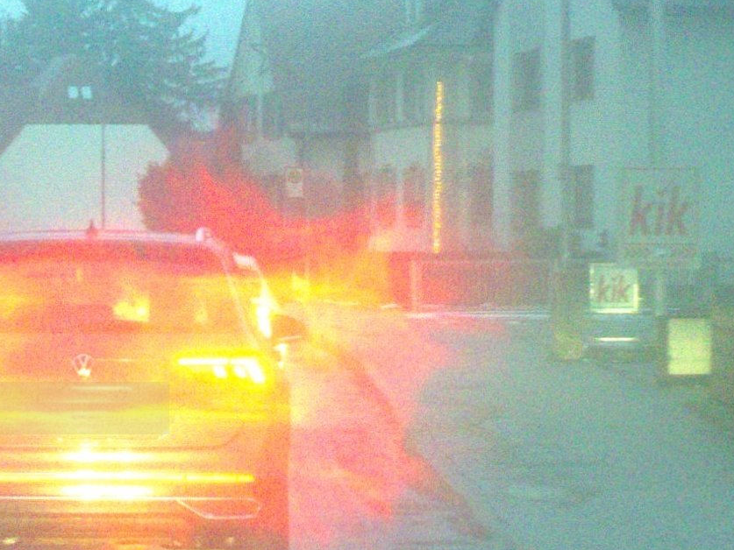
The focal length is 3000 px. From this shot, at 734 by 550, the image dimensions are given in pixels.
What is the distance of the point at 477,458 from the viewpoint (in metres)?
20.2

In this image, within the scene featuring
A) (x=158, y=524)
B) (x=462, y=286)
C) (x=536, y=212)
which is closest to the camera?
(x=158, y=524)

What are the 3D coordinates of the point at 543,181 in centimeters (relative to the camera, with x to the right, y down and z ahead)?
(421, -222, 7191)

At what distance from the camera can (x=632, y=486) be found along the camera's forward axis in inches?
715

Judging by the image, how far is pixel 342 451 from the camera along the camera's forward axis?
1256 cm

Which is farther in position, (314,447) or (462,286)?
(462,286)

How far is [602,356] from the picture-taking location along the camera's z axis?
36614 mm

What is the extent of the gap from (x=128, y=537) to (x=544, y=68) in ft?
198

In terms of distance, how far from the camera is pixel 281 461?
12526 millimetres

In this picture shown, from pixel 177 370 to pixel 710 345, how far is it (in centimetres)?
1819

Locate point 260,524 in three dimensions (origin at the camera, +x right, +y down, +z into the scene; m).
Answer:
(-0.44, 1.03, 12.50)

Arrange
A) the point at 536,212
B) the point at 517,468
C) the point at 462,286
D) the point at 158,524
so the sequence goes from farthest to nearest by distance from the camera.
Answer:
the point at 536,212, the point at 462,286, the point at 517,468, the point at 158,524

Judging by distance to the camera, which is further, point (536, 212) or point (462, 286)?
point (536, 212)

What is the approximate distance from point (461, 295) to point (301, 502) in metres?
50.8

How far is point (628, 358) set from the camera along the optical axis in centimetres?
3668

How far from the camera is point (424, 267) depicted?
63438 mm

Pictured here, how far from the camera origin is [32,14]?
12487mm

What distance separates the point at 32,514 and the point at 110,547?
1.14 ft

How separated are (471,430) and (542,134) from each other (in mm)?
49036

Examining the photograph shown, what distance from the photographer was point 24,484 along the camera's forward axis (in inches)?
488

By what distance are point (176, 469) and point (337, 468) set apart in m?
0.67

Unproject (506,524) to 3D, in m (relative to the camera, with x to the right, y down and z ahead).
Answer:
(0.78, 1.39, 16.88)
